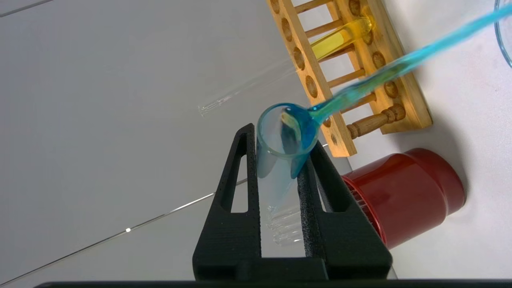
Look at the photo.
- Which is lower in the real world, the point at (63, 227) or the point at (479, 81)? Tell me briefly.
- The point at (479, 81) is lower.
